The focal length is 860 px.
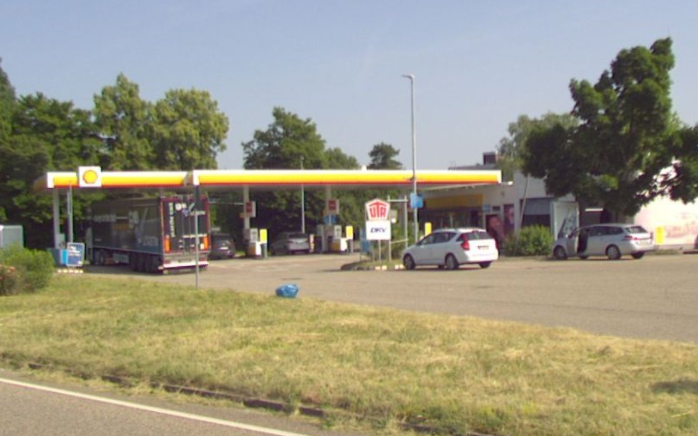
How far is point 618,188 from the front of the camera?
130 ft

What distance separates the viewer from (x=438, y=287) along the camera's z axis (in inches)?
907

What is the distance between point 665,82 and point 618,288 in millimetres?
21716

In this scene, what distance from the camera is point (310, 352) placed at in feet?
30.4

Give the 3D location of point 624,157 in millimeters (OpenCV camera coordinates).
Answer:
(12751, -2708, 39707)

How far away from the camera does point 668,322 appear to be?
44.6 ft

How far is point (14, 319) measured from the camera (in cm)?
1388

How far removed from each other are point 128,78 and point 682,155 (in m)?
52.2

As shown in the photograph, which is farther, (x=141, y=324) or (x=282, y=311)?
(x=282, y=311)

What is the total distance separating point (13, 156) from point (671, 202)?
2023 inches

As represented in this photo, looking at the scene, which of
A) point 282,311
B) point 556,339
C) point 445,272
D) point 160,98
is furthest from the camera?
point 160,98

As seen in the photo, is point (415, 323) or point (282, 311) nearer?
point (415, 323)

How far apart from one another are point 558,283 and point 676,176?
83.0ft

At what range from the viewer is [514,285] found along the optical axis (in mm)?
22340

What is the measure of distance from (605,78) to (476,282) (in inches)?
767

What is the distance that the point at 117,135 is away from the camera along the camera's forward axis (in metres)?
75.5

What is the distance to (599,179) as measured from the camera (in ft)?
127

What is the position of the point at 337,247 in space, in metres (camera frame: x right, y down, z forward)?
(-0.76, 2.03, 59.53)

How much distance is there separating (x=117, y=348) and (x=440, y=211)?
5983cm

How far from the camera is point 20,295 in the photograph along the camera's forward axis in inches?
766

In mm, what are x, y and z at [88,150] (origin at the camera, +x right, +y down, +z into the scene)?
(-22589, -5671, 74505)

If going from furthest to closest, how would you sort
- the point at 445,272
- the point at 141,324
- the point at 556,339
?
the point at 445,272
the point at 141,324
the point at 556,339
